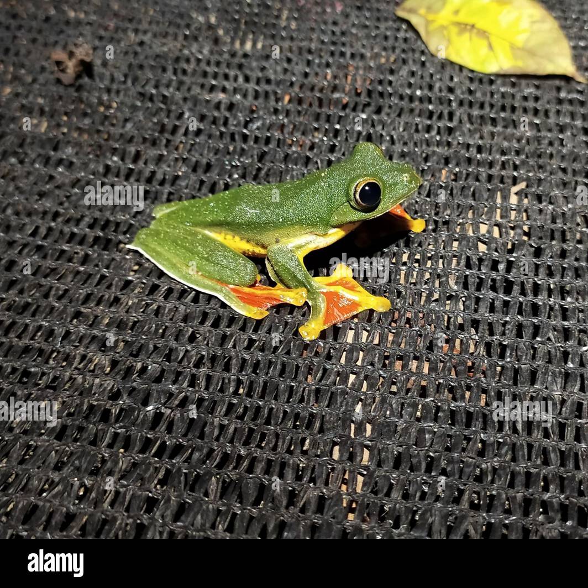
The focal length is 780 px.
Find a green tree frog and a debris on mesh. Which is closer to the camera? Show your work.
Green tree frog: at (282, 238), depth ≈ 14.6 cm
Debris on mesh: at (72, 62), depth ≈ 18.2 cm
Depths: 14.6 < 18.2
Closer to the camera: green tree frog
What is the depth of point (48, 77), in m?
0.182
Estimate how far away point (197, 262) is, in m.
0.143
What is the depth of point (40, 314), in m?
0.142
